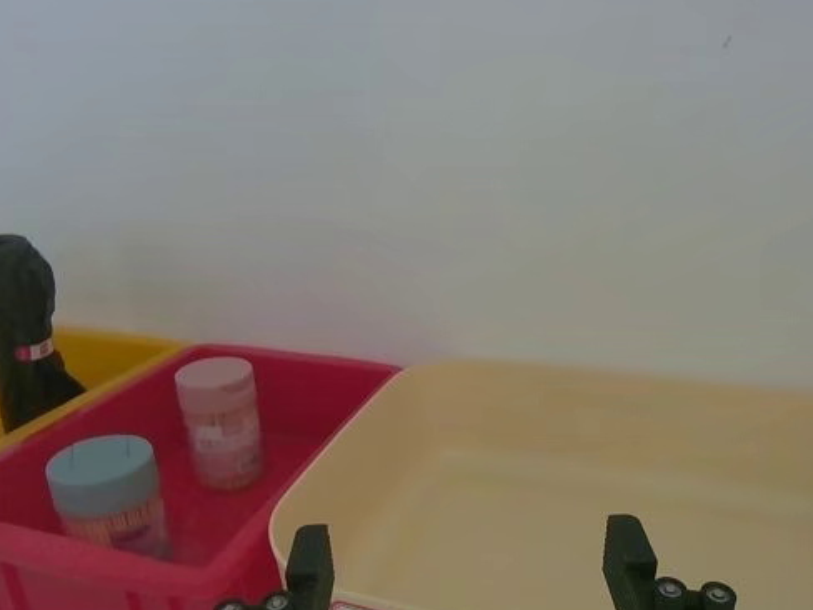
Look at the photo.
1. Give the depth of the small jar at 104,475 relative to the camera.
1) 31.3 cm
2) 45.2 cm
1) 31.3 cm
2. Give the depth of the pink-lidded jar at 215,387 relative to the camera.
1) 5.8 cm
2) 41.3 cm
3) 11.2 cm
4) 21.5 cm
2) 41.3 cm
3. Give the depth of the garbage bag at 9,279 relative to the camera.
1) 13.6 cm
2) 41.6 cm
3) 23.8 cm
2) 41.6 cm
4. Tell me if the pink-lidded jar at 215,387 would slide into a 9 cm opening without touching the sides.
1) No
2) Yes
2) Yes
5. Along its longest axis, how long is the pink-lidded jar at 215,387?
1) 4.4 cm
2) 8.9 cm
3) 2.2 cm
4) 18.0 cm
2) 8.9 cm
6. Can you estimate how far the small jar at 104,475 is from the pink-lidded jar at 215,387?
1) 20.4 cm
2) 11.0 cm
2) 11.0 cm
